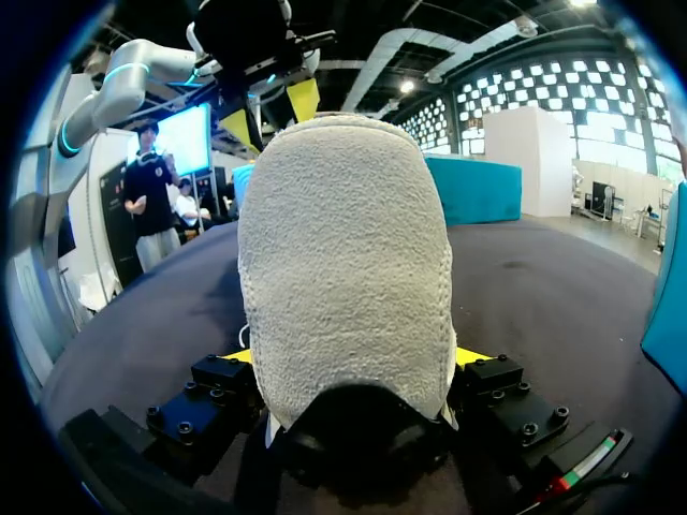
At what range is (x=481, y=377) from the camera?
6.0 centimetres

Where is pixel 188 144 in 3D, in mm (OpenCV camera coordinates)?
(-1491, -1048, 1352)

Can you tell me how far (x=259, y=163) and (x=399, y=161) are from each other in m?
0.043

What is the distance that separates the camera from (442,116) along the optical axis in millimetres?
5228

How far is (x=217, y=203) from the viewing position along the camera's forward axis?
3.628 m

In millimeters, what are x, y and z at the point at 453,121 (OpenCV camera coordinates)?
(2667, -3980, 5018)

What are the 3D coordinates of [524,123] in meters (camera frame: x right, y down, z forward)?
(3.524, -2.969, 3.116)

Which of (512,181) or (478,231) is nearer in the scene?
(478,231)

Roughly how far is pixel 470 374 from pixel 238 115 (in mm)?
192

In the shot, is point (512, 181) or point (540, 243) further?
point (512, 181)

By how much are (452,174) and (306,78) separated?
0.356 m

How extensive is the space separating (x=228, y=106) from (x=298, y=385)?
17.7 centimetres

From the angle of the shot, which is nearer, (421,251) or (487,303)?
(421,251)

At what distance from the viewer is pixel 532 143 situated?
3108mm

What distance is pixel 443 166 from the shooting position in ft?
1.241

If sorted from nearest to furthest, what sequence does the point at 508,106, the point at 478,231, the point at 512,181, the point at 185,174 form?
the point at 478,231, the point at 512,181, the point at 185,174, the point at 508,106

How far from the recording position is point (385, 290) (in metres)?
0.056

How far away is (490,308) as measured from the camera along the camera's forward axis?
0.170 meters

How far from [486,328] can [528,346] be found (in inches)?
1.47

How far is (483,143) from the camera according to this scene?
448.6cm

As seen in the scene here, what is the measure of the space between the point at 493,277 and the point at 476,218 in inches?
10.58

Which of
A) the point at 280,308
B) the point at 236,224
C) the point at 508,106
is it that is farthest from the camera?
the point at 508,106

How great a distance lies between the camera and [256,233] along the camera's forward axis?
0.060 m
